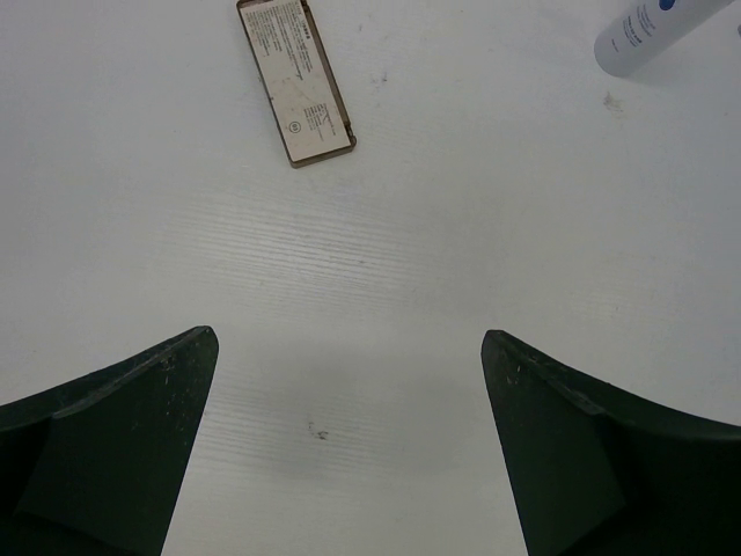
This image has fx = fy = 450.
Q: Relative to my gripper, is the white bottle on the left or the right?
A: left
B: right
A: B: right
